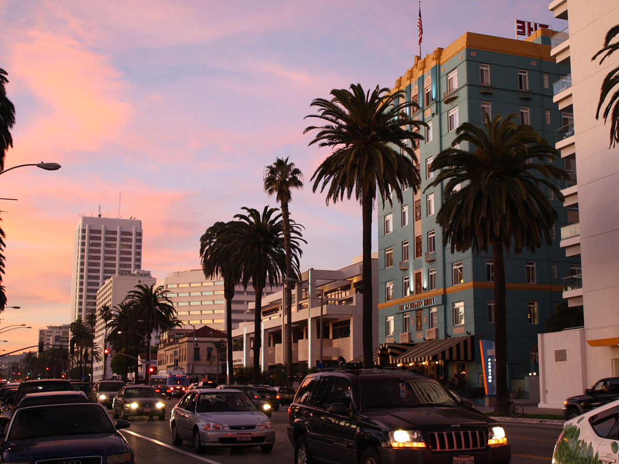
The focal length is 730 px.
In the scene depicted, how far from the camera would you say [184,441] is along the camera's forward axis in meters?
20.2

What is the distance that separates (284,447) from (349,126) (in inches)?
1015

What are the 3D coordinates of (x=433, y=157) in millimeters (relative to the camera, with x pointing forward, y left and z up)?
(56938, -9732, 5847)

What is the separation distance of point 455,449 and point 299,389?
4714 millimetres

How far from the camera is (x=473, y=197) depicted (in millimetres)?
37219

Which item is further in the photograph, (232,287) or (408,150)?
(232,287)

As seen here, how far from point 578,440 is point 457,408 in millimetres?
3609

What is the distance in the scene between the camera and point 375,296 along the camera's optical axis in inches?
2913

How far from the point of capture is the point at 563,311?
161 ft

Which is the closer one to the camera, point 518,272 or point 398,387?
point 398,387

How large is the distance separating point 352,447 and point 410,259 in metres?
49.0

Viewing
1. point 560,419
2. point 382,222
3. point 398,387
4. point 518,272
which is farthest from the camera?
point 382,222

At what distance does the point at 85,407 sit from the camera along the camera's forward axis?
1215cm

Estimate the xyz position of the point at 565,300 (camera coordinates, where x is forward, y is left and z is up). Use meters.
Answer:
(52.50, -18.49, -4.98)

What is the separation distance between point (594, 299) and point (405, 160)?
12991 mm

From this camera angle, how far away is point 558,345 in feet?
138

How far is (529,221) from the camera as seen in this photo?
37406 millimetres

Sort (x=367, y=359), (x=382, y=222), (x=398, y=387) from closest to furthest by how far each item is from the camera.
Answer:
(x=398, y=387) < (x=367, y=359) < (x=382, y=222)

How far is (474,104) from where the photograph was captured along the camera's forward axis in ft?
175

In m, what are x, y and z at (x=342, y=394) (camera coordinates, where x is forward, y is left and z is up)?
(11.88, -0.54, -2.66)

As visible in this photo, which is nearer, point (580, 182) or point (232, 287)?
point (580, 182)

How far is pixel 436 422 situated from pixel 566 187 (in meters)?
41.3

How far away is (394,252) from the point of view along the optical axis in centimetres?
6209
